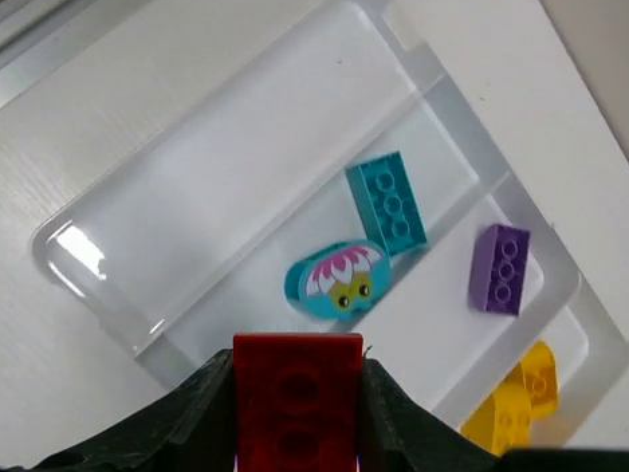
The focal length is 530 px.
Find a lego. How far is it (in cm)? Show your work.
Position in the image: (380, 185)
Edge pixels: (372, 161), (402, 251)
Apparent span = √((402 - 372)² + (251 - 161)²) = 95 px
True span ≈ 6.2 cm
Depth = focal length × true span / apparent span = 530 × 6.2 / 95 = 34.6 cm
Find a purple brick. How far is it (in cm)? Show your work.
Position in the image: (499, 262)
Edge pixels: (492, 311), (504, 226)
Apparent span = √((504 - 492)² + (311 - 226)²) = 86 px
True span ≈ 6.2 cm
Depth = focal length × true span / apparent span = 530 × 6.2 / 86 = 38.2 cm
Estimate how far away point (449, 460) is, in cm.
7.5
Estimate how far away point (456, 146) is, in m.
0.380
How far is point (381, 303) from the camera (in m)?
0.368
